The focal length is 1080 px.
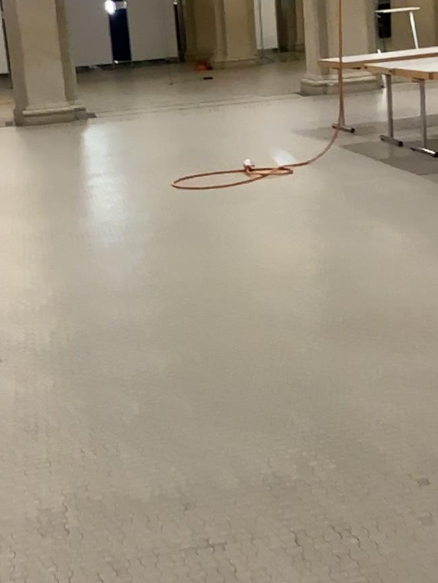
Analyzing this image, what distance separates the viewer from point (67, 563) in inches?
118

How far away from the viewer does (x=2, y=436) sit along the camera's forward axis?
153 inches

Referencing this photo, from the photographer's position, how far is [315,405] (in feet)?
12.9

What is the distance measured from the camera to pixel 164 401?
4099mm

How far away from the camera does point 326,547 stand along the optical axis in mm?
2973
